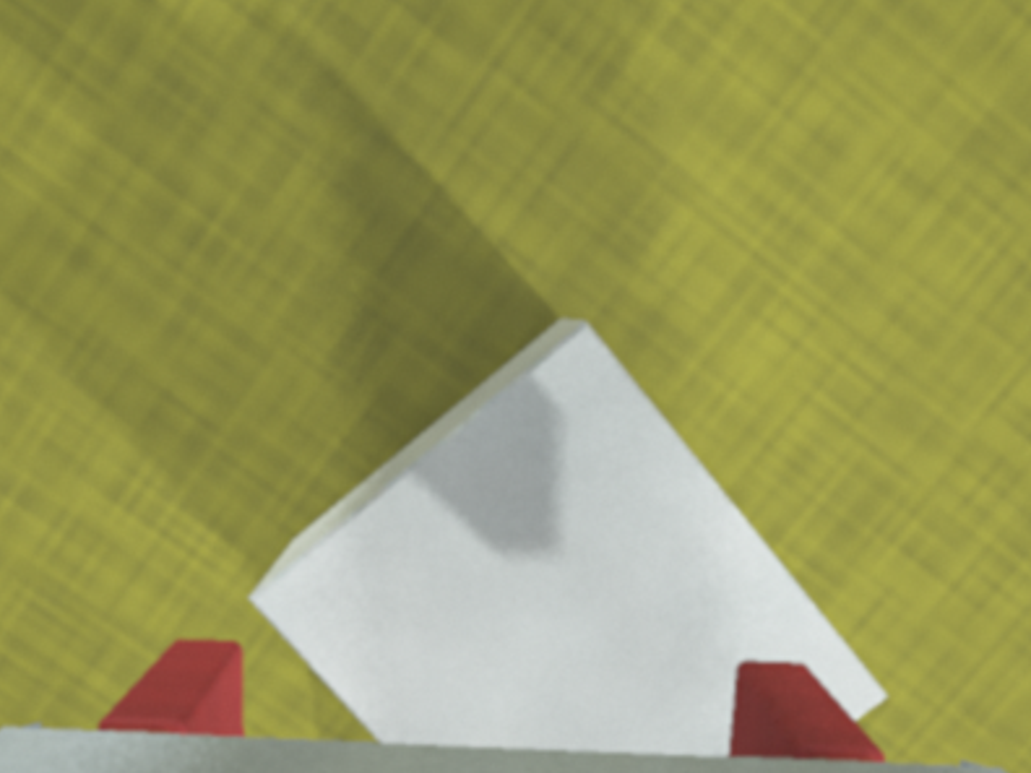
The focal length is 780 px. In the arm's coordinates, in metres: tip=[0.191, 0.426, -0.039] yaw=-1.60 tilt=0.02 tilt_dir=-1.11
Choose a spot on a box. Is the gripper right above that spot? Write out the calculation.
Box: pixel (548, 576)
Spot straight below the gripper: (483, 667)
Error right in the image ≈ 0.010 m
Error up in the image ≈ 0.017 m
Image right, in the arm's axes = (cos(yaw), sin(yaw)) = (cos(-1.60), sin(-1.60)) = (-0.029, -1.000)
Image up, in the arm's axes = (-sin(yaw), cos(yaw)) = (1.000, -0.029)
Move = error right × image right + error up × image up = 0.010 × (-0.029, -1.000) + 0.017 × (1.000, -0.029) = (0.017, -0.010) m
Goal = tip + move = (0.191, 0.426) + (0.017, -0.010) = (0.208, 0.416) m
Distance to move = √(0.017² + (-0.010)²) = 0.01972 m
Lined up (within 0.02 m)? 0.01972 < 0.02, so yes
